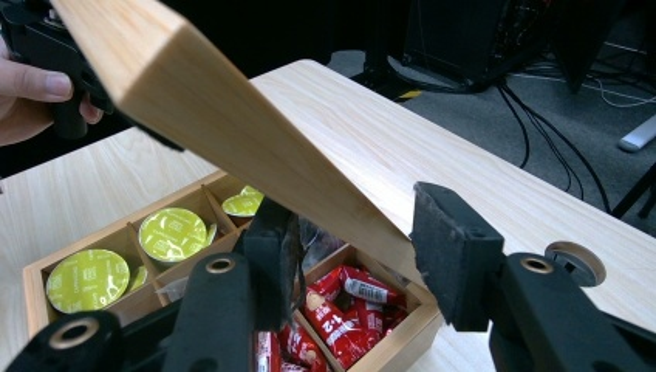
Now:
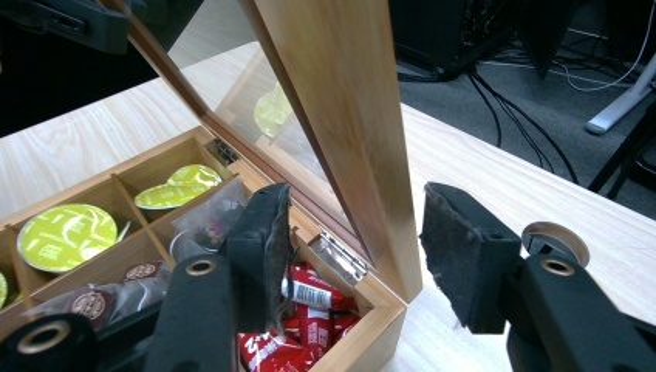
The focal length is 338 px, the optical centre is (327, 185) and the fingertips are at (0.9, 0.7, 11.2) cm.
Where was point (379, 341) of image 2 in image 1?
[425, 331]
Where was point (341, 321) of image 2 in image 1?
[390, 314]
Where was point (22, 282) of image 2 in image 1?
[147, 268]
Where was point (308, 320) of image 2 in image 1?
[367, 311]
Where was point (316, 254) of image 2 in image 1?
[372, 259]
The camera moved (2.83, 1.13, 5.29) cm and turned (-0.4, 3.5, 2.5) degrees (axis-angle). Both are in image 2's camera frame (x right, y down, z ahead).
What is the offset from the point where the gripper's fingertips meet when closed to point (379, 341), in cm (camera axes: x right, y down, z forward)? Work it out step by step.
Match in image 1: (425, 331)
Lens distortion: small
Without the rotation = (425, 331) rotated by (0.4, -3.5, -2.5) degrees = (409, 322)
Parallax in x = 409 - 379 = 30 px
Pixels from centre = 409 - 327 = 82 px
Depth = (focal length * move right - pixels from centre * move ahead) / parallax = (338 * 2.83 - 82 * 5.29) / 30 = (956.54 - 433.78) / 30 = 522.76 / 30 = 17.4 cm
Right of the camera = (x - centre x) * depth / focal length = (379 - 327) * 17.4 / 338 = 2.7 cm
Down from the camera = (y - centre y) * depth / focal length = (341 - 185) * 17.4 / 338 = 8.0 cm
From the fingertips = (right, down, depth) - fingertips = (2.7, 8.0, 17.4) - (0.9, 0.7, 11.2) = (1.8, 7.3, 6.2) cm
Between the fingers? no
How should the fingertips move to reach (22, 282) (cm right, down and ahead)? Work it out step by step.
Match in image 1: (147, 268)
Lens distortion: small
Without the rotation = (147, 268) rotated by (0.4, -3.5, -2.5) degrees = (124, 277)
Parallax in x = 124 - 22 = 102 px
Pixels from centre = 124 - 327 = -203 px
Depth = (focal length * move right - pixels from centre * move ahead) / parallax = (338 * 2.83 - (-203) * 5.29) / 102 = (956.54 - (-1073.87)) / 102 = 2030.41 / 102 = 19.9 cm
Right of the camera: about -18.2 cm
Down from the camera: about 5.8 cm
From the fingertips = (right, down, depth) - fingertips = (-18.2, 5.8, 19.9) - (0.9, 0.7, 11.2) = (-19.1, 5.1, 8.7) cm
Between the fingers? no
